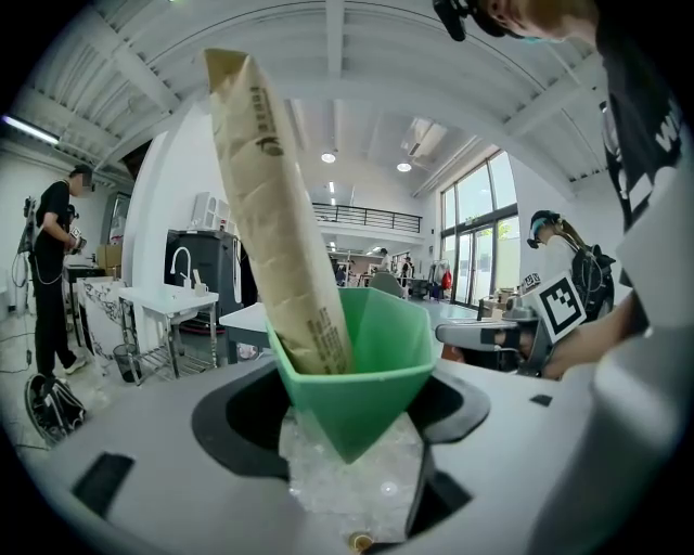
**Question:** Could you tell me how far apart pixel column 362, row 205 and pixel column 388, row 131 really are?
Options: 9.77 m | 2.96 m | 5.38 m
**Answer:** 2.96 m

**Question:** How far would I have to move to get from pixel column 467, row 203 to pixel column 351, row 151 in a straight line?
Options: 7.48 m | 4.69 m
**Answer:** 4.69 m

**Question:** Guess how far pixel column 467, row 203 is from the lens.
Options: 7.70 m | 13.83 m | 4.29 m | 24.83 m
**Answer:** 4.29 m

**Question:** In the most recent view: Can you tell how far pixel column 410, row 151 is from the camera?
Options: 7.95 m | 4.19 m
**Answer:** 4.19 m

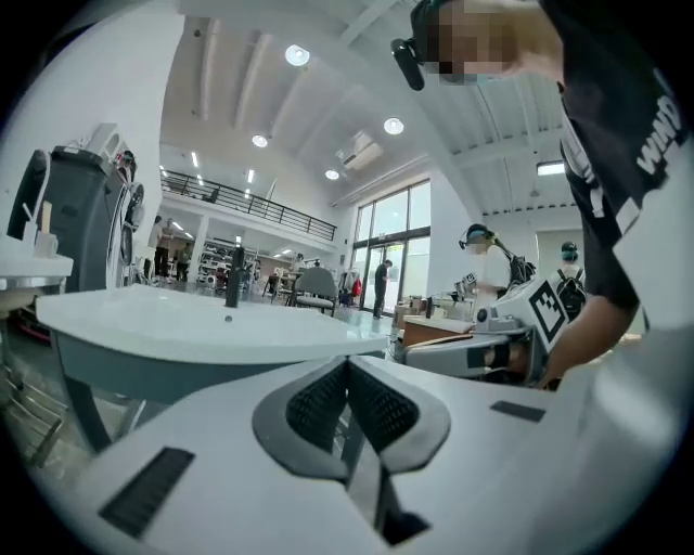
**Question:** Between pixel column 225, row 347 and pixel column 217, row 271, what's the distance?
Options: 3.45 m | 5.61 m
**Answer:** 5.61 m

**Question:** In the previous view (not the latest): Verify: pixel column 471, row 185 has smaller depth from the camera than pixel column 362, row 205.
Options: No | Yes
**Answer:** Yes

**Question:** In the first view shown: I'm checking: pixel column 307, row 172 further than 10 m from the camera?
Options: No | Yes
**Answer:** No

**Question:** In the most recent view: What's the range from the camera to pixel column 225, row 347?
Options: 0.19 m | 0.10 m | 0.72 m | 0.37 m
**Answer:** 0.19 m

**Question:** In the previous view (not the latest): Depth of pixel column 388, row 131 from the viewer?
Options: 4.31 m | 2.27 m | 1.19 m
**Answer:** 4.31 m

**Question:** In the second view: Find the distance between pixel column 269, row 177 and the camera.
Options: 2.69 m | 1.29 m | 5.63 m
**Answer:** 5.63 m

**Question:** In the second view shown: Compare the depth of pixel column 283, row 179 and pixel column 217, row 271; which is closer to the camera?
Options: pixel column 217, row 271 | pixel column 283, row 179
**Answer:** pixel column 217, row 271

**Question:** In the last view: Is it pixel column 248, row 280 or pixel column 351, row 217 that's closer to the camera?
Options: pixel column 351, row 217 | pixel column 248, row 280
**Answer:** pixel column 248, row 280

